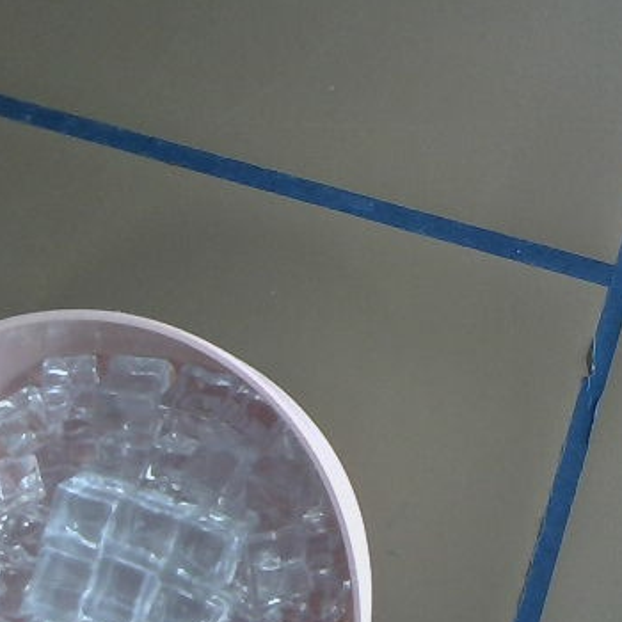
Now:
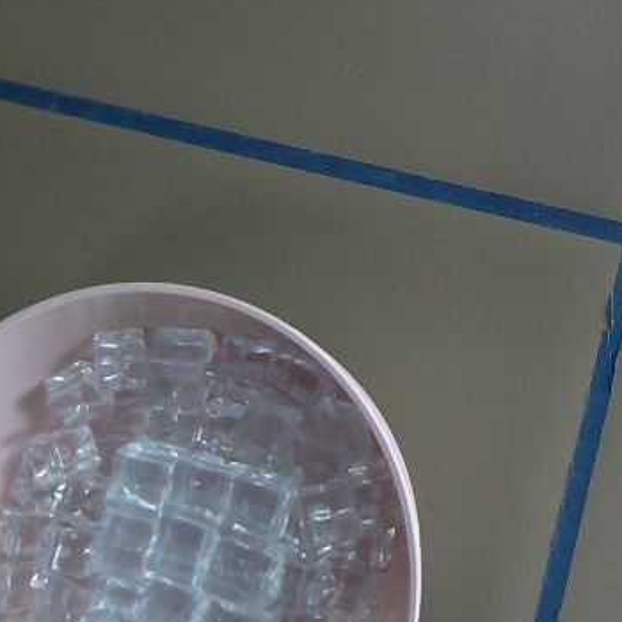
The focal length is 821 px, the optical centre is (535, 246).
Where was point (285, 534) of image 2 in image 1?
[233, 580]
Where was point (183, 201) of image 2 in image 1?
[154, 222]
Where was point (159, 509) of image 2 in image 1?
[99, 549]
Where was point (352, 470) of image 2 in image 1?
[307, 516]
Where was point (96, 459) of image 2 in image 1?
[40, 491]
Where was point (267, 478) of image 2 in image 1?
[216, 522]
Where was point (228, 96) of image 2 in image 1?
[206, 115]
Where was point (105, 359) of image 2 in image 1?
[54, 387]
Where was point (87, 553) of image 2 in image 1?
[27, 590]
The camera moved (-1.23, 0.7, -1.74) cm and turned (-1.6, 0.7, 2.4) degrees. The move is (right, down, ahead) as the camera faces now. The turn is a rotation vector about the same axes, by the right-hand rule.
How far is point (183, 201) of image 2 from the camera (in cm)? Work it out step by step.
Match in image 1: (154, 222)
Lens distortion: small
Corrected for the turn = (154, 222) rotated by (1.6, -0.7, -2.4) degrees = (140, 215)
Shift in x = 140 − 183 = -43 px
Pixels from centre = 140 − 535 = -395 px
Depth = (focal length × move right − pixels from centre × move ahead) / shift = (821 × (-1.23) − (-395) × (-1.74)) / (-43) = (-1009.83 − 687.3) / (-43) = -1697.13 / (-43) = 39.5 cm
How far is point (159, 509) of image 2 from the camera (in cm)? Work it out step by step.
Match in image 1: (99, 549)
Lens distortion: small
Corrected for the turn = (99, 549) rotated by (1.6, -0.7, -2.4) degrees = (103, 543)
Shift in x = 103 − 159 = -56 px
Pixels from centre = 103 − 535 = -432 px
Depth = (focal length × move right − pixels from centre × move ahead) / shift = (821 × (-1.23) − (-432) × (-1.74)) / (-56) = (-1009.83 − 751.68) / (-56) = -1761.51 / (-56) = 31.5 cm
